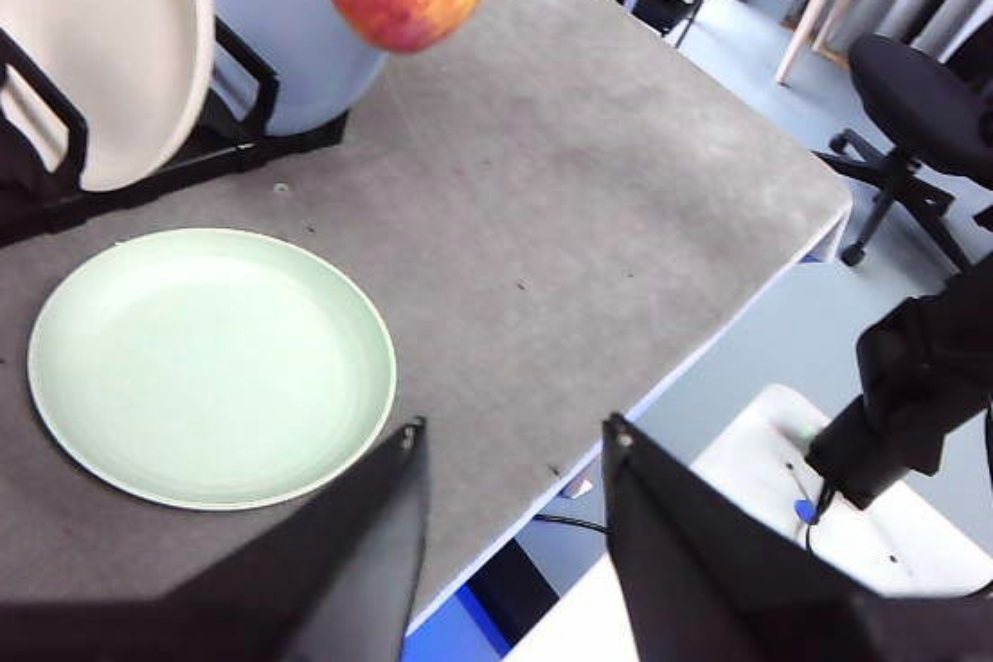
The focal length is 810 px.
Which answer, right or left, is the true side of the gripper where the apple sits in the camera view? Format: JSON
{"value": "left"}

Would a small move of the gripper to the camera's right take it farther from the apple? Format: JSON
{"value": "yes"}

